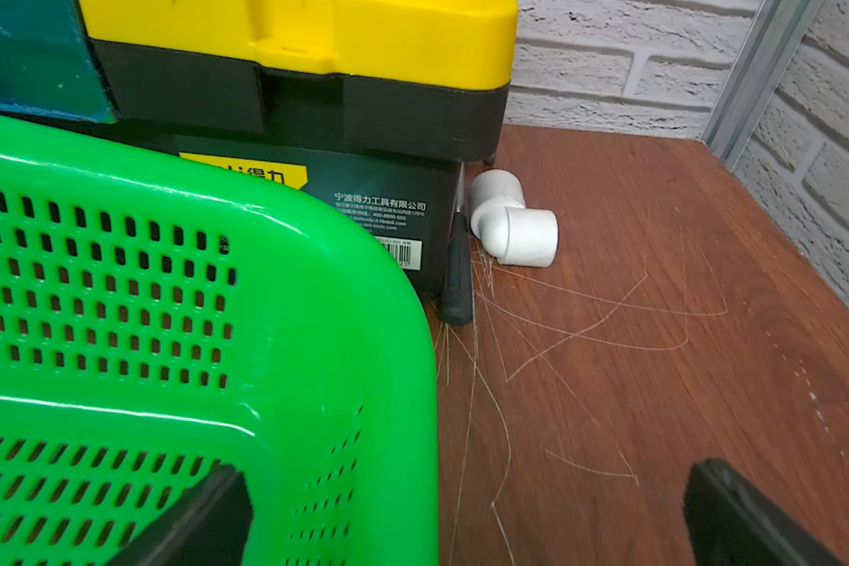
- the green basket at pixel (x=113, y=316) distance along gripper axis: 73 millimeters.
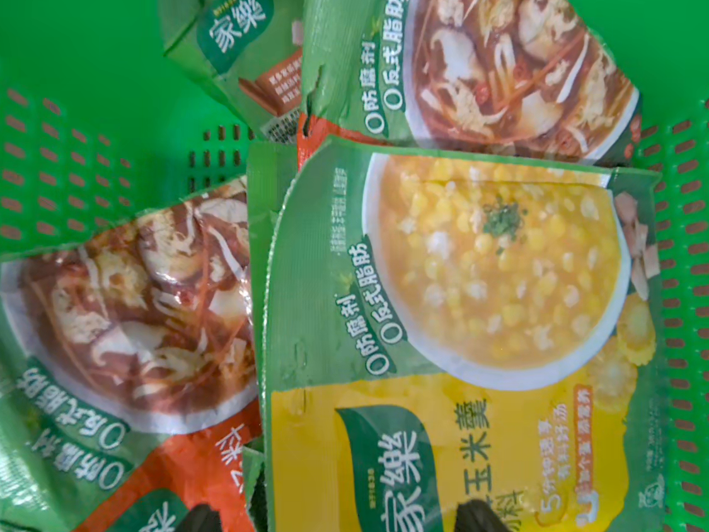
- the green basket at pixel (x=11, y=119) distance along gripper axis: 58 millimeters.
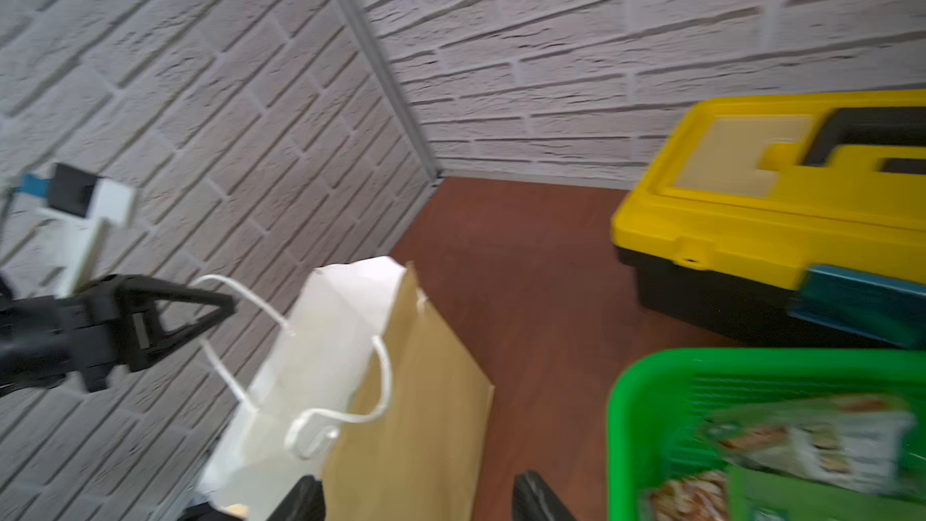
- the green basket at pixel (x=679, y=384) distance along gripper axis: 175 millimeters.
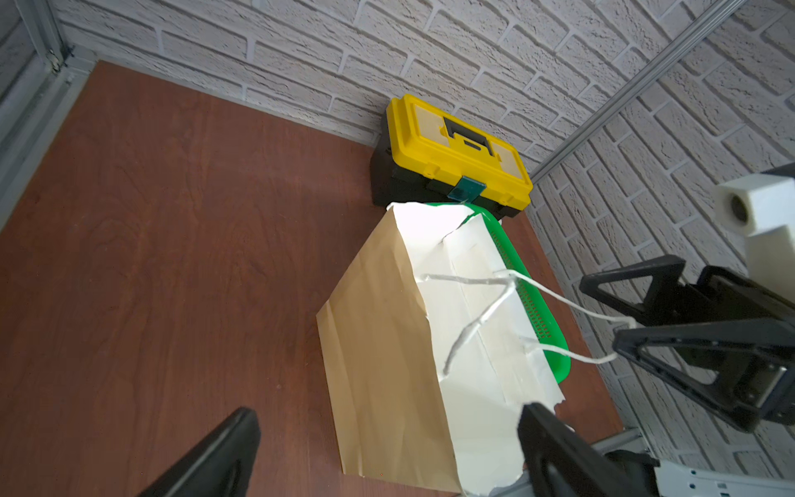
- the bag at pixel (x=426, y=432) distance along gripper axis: 70 millimeters.
